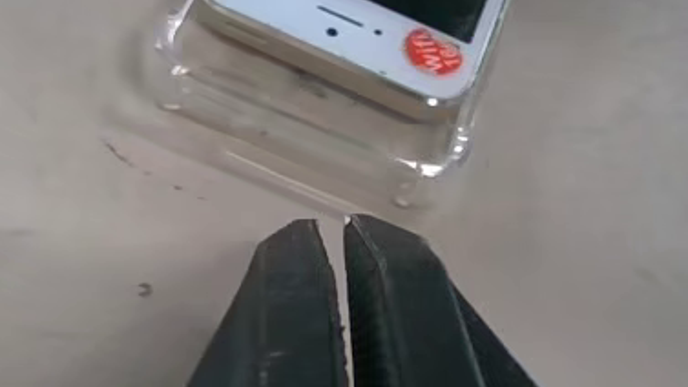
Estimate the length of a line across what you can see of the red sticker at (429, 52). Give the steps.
True size ≈ 1.1 cm
Endpoints: (405, 40), (459, 67)
Size in pixels = √((459 - 405)² + (67 - 40)²) = 60 px
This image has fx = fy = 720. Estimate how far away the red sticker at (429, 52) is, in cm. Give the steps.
Distance = focal length × true size / size in pixels = 720 × 1.1 / 60 = 13.2 cm
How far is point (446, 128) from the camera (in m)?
0.133
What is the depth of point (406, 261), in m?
0.079
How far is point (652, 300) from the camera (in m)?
0.124
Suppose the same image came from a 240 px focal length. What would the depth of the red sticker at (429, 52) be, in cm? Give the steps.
Distance = focal length × true size / size in pixels = 240 × 1.1 / 60 = 4.4 cm
